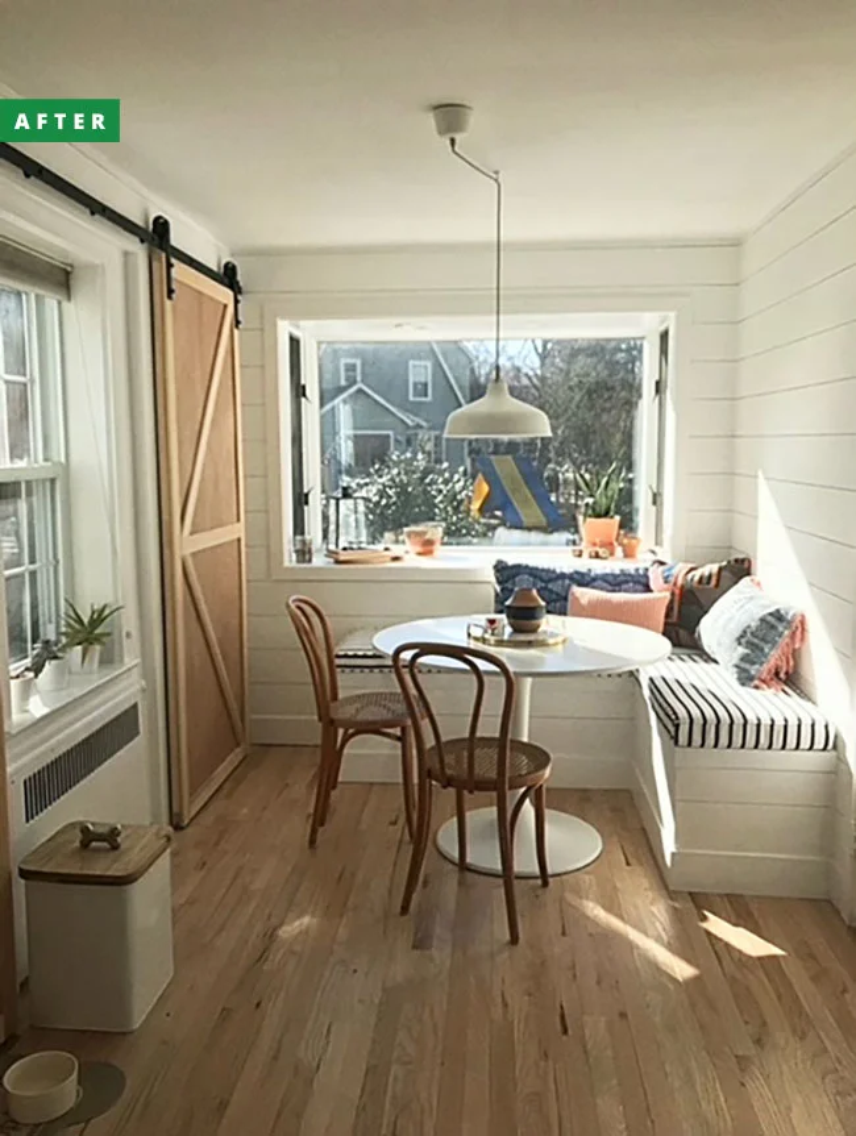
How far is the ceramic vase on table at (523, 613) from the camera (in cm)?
343.6
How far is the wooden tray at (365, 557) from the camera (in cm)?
481.6
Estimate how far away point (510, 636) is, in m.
3.385
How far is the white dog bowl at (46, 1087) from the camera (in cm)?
210.4
